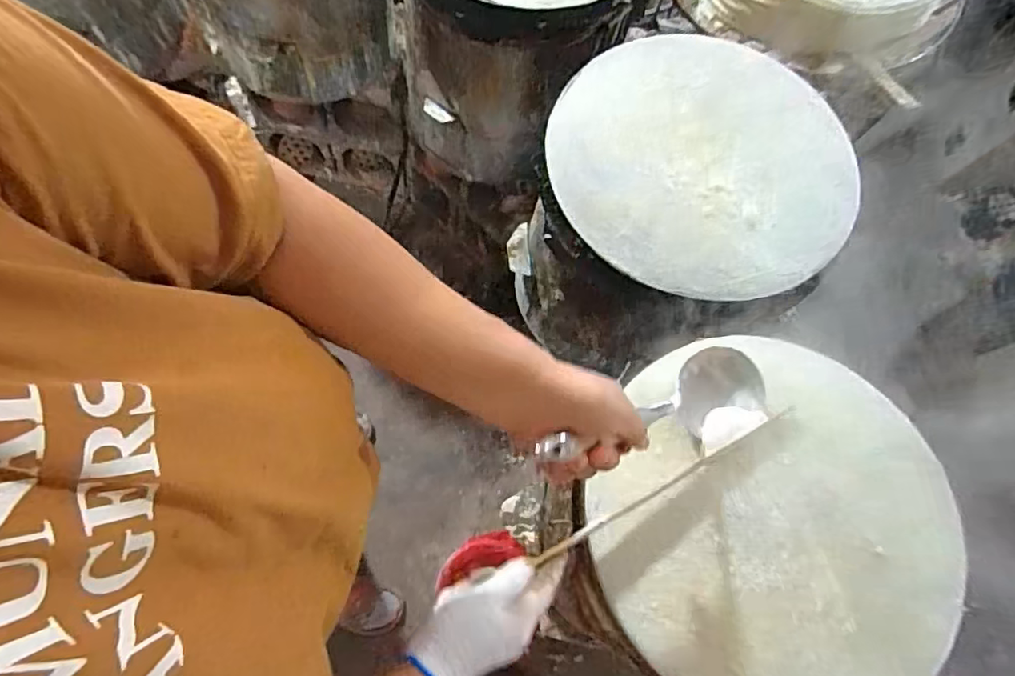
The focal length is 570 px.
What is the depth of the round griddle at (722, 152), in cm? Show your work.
Opposite edges: (544, 168), (860, 168)
Physical size ≈ 35.2 cm
Size in pixels = 860 − 544 = 316 px
Distance = focal length × physical size ÷ size in pixels = 570 × 35.2 ÷ 316 = 63.5 cm
